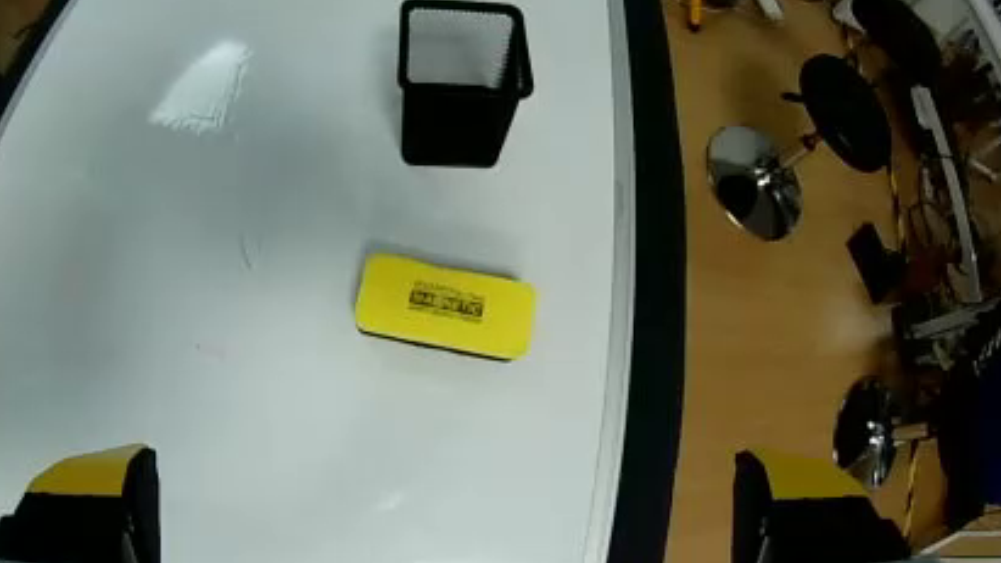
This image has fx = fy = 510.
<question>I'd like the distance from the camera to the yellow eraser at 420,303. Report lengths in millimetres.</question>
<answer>314 millimeters.</answer>
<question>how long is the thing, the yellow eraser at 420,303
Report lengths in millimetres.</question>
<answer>109 millimeters.</answer>
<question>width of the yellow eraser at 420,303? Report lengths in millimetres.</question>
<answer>50 millimeters.</answer>
